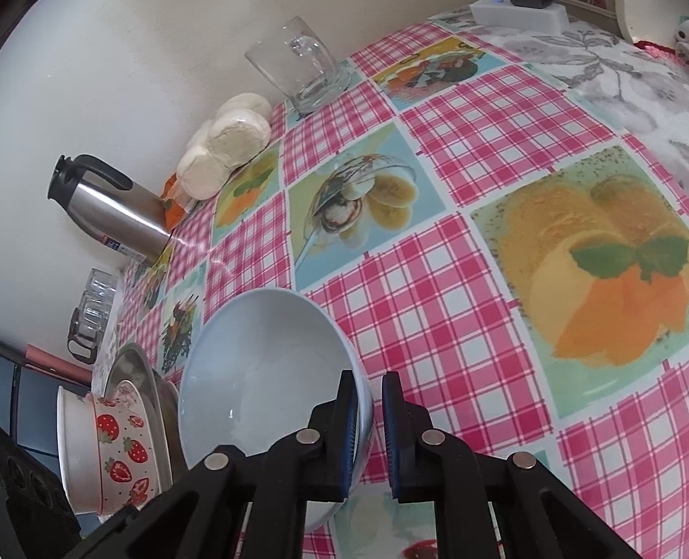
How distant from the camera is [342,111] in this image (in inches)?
11.13

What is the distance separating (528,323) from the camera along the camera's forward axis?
0.113 meters

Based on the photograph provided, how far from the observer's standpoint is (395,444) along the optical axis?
70 mm

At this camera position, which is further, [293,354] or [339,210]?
[339,210]

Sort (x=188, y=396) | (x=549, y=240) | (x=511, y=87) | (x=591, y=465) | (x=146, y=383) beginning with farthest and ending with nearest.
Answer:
(x=146, y=383), (x=511, y=87), (x=188, y=396), (x=549, y=240), (x=591, y=465)

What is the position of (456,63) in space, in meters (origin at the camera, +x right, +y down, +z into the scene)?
(0.102, -0.212, 0.216)

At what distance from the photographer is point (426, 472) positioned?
0.202 ft

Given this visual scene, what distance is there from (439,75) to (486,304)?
22.4 centimetres

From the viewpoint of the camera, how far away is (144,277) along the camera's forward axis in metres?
0.492

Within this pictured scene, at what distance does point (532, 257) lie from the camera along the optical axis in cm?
12.2

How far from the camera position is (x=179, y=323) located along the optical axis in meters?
0.307

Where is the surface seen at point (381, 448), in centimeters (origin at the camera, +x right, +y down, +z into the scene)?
(1.7, 8.3, 12.9)

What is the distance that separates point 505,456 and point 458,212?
12.8cm

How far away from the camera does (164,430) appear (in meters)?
0.149

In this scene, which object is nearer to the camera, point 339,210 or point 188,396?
point 188,396

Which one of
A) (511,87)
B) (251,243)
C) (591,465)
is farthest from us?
(251,243)

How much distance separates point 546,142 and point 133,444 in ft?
1.202

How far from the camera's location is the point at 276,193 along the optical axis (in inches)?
10.97

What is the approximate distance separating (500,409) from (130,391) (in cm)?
30.6

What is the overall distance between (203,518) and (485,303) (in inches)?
5.35

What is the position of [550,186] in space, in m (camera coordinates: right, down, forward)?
(0.110, -0.053, 0.128)

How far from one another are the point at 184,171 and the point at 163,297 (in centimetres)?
17.8
